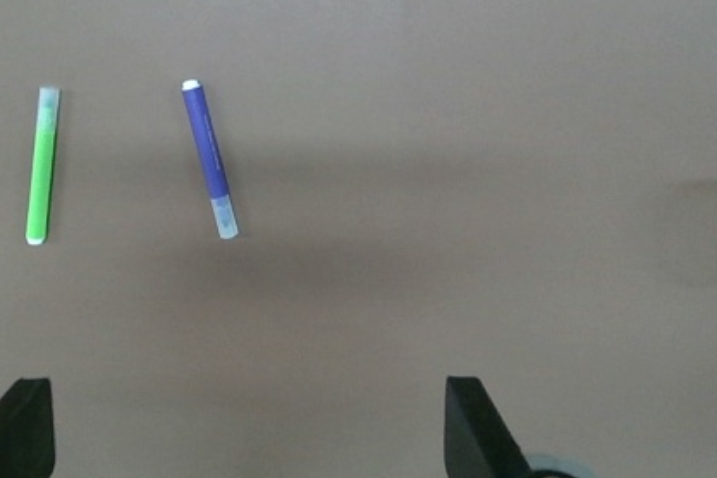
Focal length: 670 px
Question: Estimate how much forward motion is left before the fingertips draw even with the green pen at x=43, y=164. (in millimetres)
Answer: 383 millimetres.

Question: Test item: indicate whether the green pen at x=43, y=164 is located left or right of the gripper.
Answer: Left.

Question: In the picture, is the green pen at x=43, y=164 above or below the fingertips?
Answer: Above.

